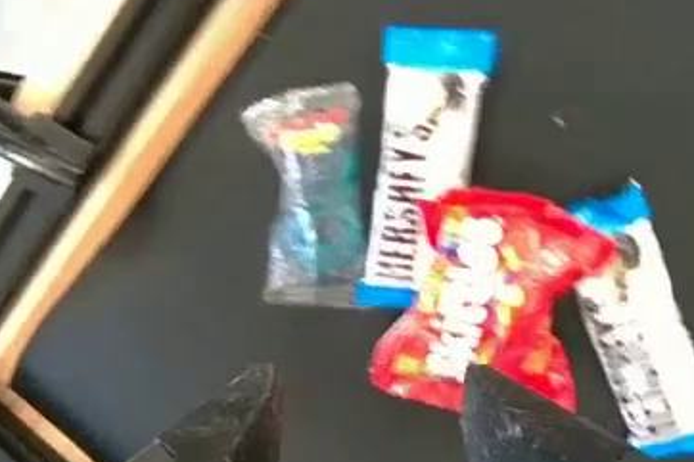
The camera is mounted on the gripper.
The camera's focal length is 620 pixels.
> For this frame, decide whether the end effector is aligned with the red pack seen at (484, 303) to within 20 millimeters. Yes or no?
No.
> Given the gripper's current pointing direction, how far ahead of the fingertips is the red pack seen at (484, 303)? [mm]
83 millimeters.
